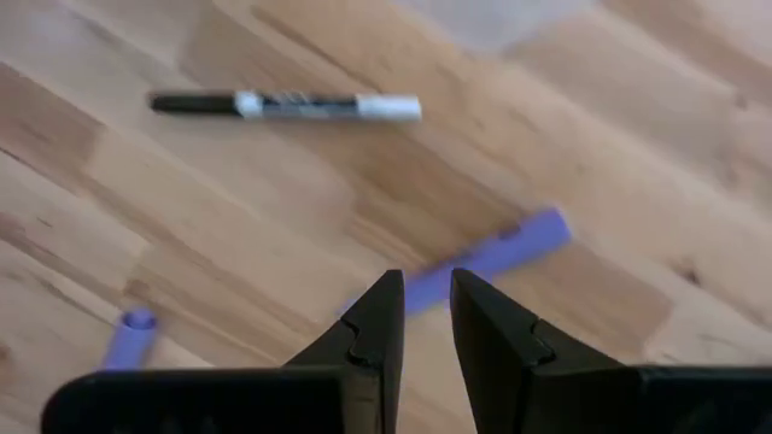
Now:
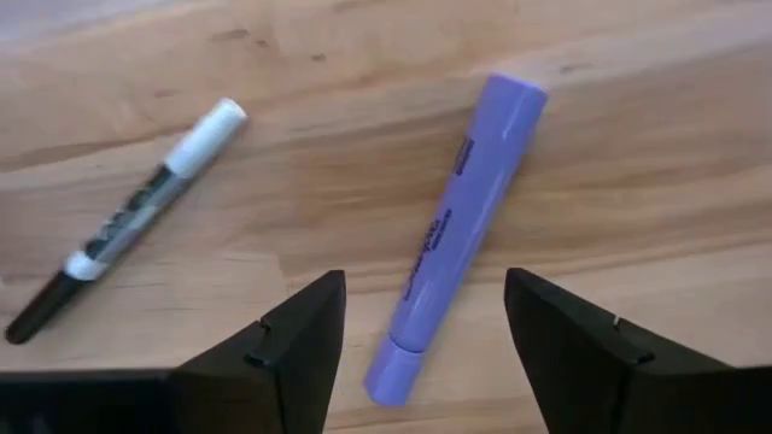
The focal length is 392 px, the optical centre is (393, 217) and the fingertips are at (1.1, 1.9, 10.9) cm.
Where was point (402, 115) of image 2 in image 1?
[494, 188]
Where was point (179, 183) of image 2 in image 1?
[354, 116]
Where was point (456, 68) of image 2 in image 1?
[539, 190]
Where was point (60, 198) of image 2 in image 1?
[268, 57]
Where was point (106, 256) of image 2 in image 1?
[272, 113]
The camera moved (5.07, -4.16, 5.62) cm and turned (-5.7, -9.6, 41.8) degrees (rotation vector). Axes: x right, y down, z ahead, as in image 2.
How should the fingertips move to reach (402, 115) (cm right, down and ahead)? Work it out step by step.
In image 1: (494, 188)
Lens distortion: small
Corrected for the turn = (494, 188) rotated by (5.7, 9.6, -41.8) degrees = (501, 60)
Disparity in x = 501 - 402 = 99 px
Pixels from centre = 501 - 393 = 108 px
Depth = (focal length * move right - pixels from centre * move ahead) / disparity = (392 * 5.07 - 108 * 5.62) / 99 = (1987.44 - 606.96) / 99 = 1380.48 / 99 = 13.9 cm
Right of the camera = (x - centre x) * depth / focal length = (402 - 393) * 13.9 / 392 = 0.3 cm
Down from the camera = (y - centre y) * depth / focal length = (115 - 217) * 13.9 / 392 = -3.6 cm
Offset = (right, down, depth) - fingertips = (0.3, -3.6, 13.9) - (1.1, 1.9, 10.9) = (-0.8, -5.5, 3.0) cm
Would closing now pinch that exact spot? no
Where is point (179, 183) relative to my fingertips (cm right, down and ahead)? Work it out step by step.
In image 1: (354, 116)
Lens distortion: small
Corrected for the turn = (354, 116) rotated by (5.7, 9.6, -41.8) degrees = (342, 109)
Disparity in x = 342 - 179 = 163 px
Pixels from centre = 342 - 393 = -51 px
Depth = (focal length * move right - pixels from centre * move ahead) / disparity = (392 * 5.07 - (-51) * 5.62) / 163 = (1987.44 - (-286.62)) / 163 = 2274.06 / 163 = 14.0 cm
Right of the camera = (x - centre x) * depth / focal length = (179 - 393) * 14.0 / 392 = -7.6 cm
Down from the camera = (y - centre y) * depth / focal length = (183 - 217) * 14.0 / 392 = -1.2 cm
Offset = (right, down, depth) - fingertips = (-7.6, -1.2, 14.0) - (1.1, 1.9, 10.9) = (-8.7, -3.1, 3.1) cm
Would closing now pinch that exact spot? no
